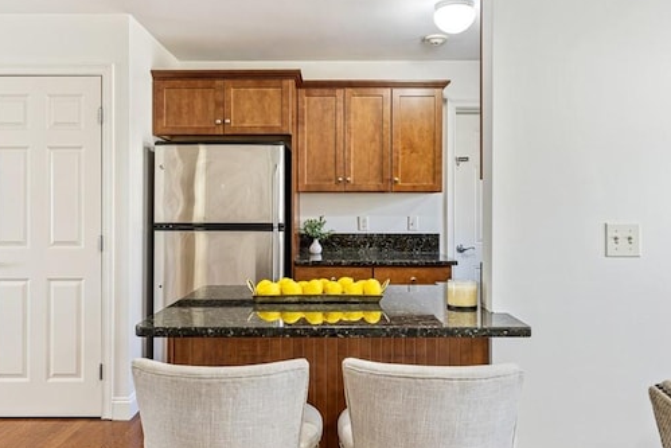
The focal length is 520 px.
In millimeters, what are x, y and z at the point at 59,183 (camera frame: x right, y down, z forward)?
(-1679, -246, 3123)

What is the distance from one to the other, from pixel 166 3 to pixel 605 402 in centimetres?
288

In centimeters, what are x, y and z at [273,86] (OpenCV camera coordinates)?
(-44, -97, 365)

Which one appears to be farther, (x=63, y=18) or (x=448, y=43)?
(x=448, y=43)

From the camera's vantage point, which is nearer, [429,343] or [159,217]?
[429,343]

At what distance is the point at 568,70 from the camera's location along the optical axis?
1.80m

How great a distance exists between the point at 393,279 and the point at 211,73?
192 cm

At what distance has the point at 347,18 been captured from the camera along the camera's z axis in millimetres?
3163

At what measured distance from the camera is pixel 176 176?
11.1 ft

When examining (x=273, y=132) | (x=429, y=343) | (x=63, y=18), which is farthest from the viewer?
(x=273, y=132)

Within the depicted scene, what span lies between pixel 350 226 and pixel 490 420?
118 inches

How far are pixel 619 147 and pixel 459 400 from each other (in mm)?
1134

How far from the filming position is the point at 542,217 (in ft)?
5.93

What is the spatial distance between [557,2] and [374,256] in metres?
2.53

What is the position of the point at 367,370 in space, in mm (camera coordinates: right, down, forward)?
(76, 350, 1249)

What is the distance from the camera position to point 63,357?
3.13 meters

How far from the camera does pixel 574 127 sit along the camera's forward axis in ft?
5.93

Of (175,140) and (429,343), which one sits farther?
(175,140)

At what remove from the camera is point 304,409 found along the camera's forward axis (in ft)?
4.85

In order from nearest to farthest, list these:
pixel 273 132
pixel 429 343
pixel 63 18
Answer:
pixel 429 343
pixel 63 18
pixel 273 132

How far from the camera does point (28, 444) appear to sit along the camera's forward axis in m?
2.76

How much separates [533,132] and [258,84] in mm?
2314

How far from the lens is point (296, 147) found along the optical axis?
3.85 m
